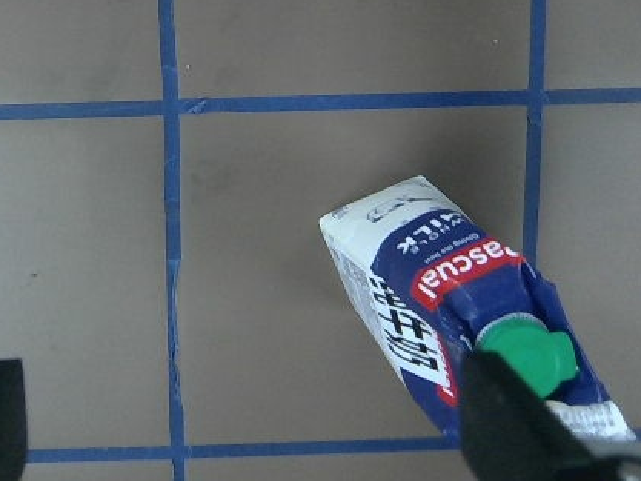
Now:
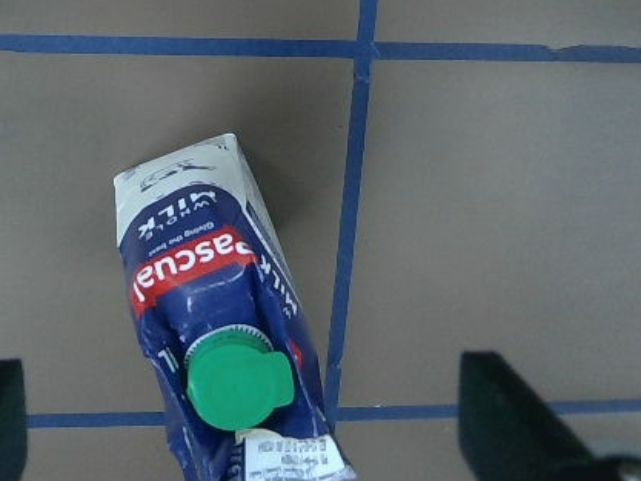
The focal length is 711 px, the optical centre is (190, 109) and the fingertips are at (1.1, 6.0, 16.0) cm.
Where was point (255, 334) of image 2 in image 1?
[534, 320]
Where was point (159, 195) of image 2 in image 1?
[402, 221]
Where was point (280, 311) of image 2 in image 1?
[555, 299]
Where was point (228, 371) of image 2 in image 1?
[520, 350]
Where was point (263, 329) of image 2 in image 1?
[540, 316]
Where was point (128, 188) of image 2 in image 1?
[348, 223]
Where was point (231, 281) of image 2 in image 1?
[507, 278]
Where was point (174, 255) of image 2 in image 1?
[451, 260]
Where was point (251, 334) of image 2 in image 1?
[531, 320]
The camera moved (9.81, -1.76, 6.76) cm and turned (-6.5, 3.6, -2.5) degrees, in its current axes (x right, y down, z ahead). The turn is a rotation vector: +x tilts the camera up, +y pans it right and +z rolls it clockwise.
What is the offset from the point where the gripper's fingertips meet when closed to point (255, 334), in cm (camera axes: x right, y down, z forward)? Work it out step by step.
Same point in image 1: (534, 320)
Lens distortion: small
Without the rotation = (534, 320) rotated by (6.5, -3.6, 2.5) degrees = (465, 243)
Shift in x = 465 − 255 = 210 px
Pixels from centre = 465 − 190 = 275 px
Depth = (focal length × move right − pixels from centre × move ahead) ÷ shift = (711 × 9.81 − 275 × 6.76) ÷ 210 = (6974.91 − 1859) ÷ 210 = 5115.91 ÷ 210 = 24.4 cm
Right of the camera = (x − centre x) × depth ÷ focal length = (255 − 190) × 24.4 ÷ 711 = 2.2 cm
Down from the camera = (y − centre y) × depth ÷ focal length = (334 − 109) × 24.4 ÷ 711 = 7.7 cm
From the fingertips = (right, down, depth) − fingertips = (2.2, 7.7, 24.4) − (1.1, 6.0, 16.0) = (1.1, 1.7, 8.4) cm
Between the fingers? no
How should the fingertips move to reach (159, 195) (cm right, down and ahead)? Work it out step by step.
Same point in image 1: (402, 221)
Lens distortion: small
Without the rotation = (402, 221) rotated by (6.5, -3.6, 2.5) degrees = (349, 146)
Shift in x = 349 − 159 = 190 px
Pixels from centre = 349 − 190 = 159 px
Depth = (focal length × move right − pixels from centre × move ahead) ÷ shift = (711 × 9.81 − 159 × 6.76) ÷ 190 = (6974.91 − 1074.84) ÷ 190 = 5900.07 ÷ 190 = 31.1 cm
Right of the camera = (x − centre x) × depth ÷ focal length = (159 − 190) × 31.1 ÷ 711 = -1.4 cm
Down from the camera = (y − centre y) × depth ÷ focal length = (195 − 109) × 31.1 ÷ 711 = 3.8 cm
From the fingertips = (right, down, depth) − fingertips = (-1.4, 3.8, 31.1) − (1.1, 6.0, 16.0) = (-2.5, -2.2, 15.1) cm
Between the fingers? no
